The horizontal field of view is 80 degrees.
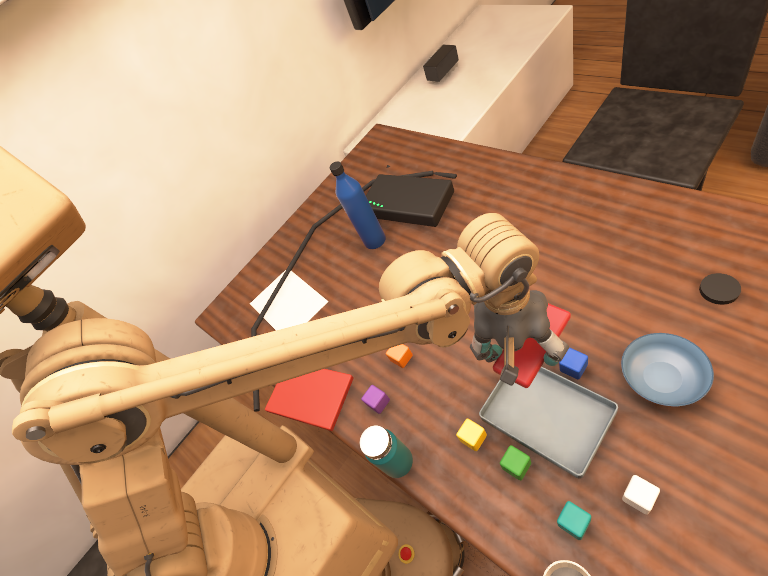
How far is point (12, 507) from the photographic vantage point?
5.382 ft

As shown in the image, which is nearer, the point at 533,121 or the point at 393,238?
the point at 393,238

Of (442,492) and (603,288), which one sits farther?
(603,288)

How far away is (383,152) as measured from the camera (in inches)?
63.16

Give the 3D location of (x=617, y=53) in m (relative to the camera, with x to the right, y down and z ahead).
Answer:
(1.345, -1.350, 2.620)

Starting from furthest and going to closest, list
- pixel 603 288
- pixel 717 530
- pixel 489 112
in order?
pixel 489 112 → pixel 603 288 → pixel 717 530

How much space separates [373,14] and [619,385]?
1.599 metres

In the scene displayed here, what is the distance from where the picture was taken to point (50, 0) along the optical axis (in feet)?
4.023

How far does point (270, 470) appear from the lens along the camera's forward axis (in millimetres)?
830

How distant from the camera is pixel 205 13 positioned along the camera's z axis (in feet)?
5.005

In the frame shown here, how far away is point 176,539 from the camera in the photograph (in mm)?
556

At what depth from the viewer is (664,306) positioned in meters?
0.978

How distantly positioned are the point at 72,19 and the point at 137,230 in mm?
646

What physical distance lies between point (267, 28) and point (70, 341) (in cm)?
168.2

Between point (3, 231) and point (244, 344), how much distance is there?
0.636 feet

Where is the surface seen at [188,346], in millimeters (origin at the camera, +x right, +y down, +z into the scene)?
(-839, 251, 1952)

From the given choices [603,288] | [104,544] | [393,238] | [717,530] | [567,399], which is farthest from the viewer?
[393,238]

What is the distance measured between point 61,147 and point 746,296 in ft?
5.961

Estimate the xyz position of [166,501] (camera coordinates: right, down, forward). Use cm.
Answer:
(-24.0, 23.6, 50.2)

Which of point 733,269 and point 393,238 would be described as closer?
point 733,269

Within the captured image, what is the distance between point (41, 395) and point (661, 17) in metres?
1.940

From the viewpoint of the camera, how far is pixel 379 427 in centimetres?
87.3

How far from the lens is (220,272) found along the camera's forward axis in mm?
1937
